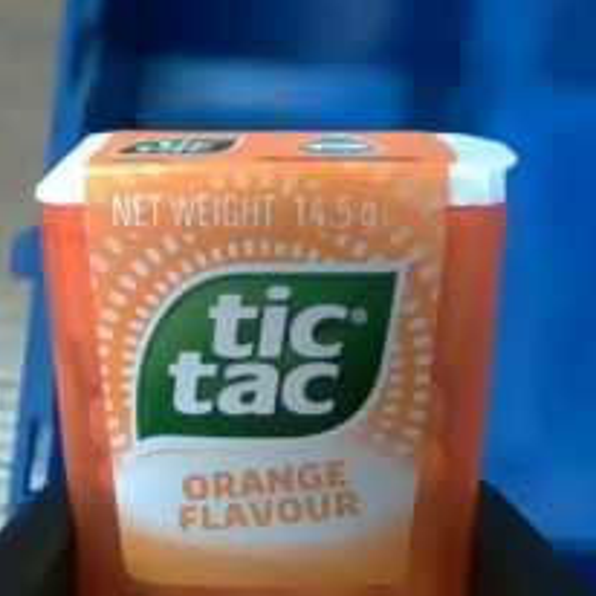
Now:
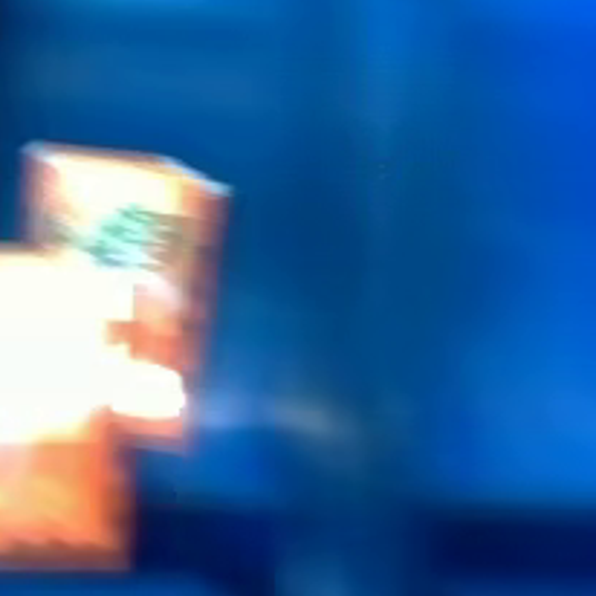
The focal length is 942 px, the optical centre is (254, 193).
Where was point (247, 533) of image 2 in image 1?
hidden
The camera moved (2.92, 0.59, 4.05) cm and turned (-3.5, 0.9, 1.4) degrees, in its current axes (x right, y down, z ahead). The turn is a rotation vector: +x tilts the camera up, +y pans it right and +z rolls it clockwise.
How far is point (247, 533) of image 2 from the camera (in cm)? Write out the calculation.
Same point in image 1: hidden, so can't triangulate
Depth ≈ 21.8 cm
